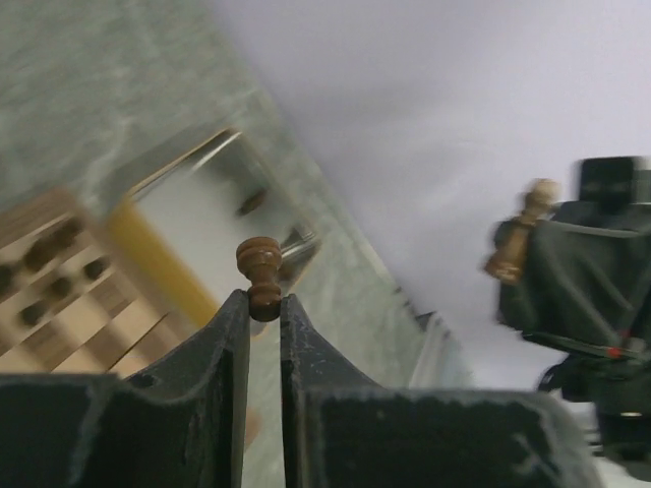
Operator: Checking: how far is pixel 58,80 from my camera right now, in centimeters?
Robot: Around 40cm.
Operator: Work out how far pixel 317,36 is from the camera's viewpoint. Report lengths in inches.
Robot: 25in, roughly.
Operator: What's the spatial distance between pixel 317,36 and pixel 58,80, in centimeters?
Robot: Around 37cm, point to point.
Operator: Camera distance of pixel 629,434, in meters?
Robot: It's roughly 0.34m from the lens.
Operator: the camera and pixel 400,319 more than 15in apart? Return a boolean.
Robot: true
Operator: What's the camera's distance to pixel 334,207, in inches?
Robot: Maybe 27in.
